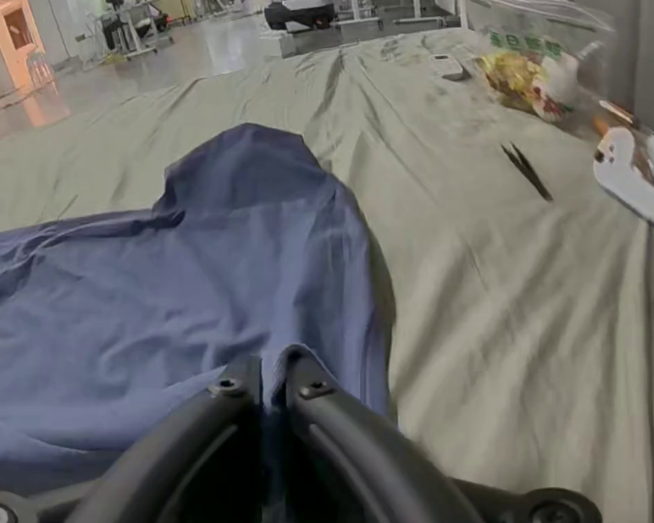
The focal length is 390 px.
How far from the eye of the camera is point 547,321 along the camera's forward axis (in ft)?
0.91

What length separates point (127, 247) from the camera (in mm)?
411

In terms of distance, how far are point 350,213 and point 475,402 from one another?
216 millimetres

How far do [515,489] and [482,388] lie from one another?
0.246 feet

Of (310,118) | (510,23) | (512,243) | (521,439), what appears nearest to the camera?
(521,439)

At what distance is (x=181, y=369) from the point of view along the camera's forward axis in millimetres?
288

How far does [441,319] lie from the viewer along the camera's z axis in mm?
299

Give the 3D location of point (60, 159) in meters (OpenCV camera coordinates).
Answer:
(-0.556, -0.198, 0.669)

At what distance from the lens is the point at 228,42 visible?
3881mm

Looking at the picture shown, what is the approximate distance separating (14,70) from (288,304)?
814.6 cm

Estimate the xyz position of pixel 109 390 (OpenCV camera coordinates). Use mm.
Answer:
(-171, 112, 278)

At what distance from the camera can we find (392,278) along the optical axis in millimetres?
338

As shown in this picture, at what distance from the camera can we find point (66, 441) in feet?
0.67

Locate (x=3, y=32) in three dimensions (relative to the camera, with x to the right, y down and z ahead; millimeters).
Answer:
(-5904, -4022, 4571)

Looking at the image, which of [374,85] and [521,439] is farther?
[374,85]

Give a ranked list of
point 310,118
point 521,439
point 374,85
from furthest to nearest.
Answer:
point 374,85, point 310,118, point 521,439

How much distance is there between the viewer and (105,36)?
5.02 meters

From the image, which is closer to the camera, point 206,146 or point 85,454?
point 85,454

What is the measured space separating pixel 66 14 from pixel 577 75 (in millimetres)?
7552

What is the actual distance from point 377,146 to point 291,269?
0.788 feet

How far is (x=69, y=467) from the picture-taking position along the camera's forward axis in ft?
0.62

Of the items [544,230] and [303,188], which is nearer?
[544,230]

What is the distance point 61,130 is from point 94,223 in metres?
0.64
